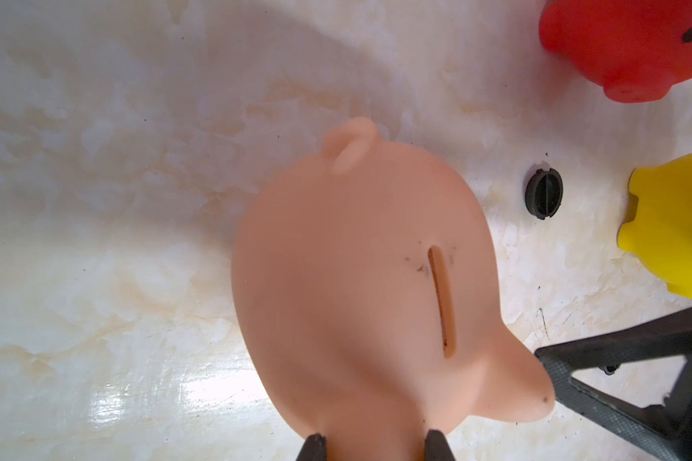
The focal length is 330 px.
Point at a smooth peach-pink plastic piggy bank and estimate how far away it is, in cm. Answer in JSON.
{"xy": [385, 351], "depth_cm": 8.8}
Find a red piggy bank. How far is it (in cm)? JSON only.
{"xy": [639, 39], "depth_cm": 17.4}
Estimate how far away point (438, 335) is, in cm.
9.2
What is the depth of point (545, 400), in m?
0.105
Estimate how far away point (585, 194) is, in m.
0.274
